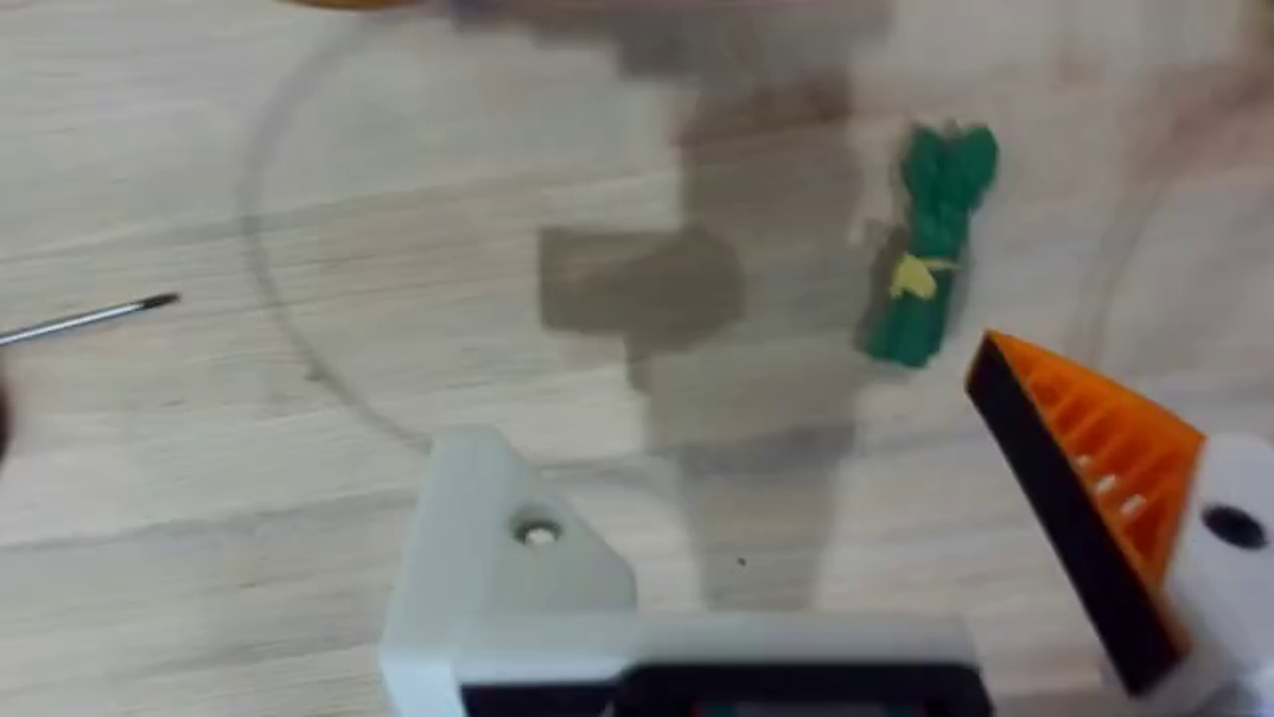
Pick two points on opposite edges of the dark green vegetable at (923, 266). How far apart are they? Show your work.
Real size ≈ 10.3 cm
Opposite edges: (899, 363), (958, 127)
Apparent size = √((958 - 899)² + (363 - 127)²) = 243 px
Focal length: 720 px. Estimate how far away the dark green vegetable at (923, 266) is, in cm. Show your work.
Depth = focal length · real size / apparent size = 720 · 10.3 / 243 = 30.5 cm
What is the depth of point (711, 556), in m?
0.36
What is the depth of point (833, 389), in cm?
33.5
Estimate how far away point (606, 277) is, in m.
0.33
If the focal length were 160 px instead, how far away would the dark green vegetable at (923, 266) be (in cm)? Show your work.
Depth = focal length · real size / apparent size = 160 · 10.3 / 243 = 6.8 cm
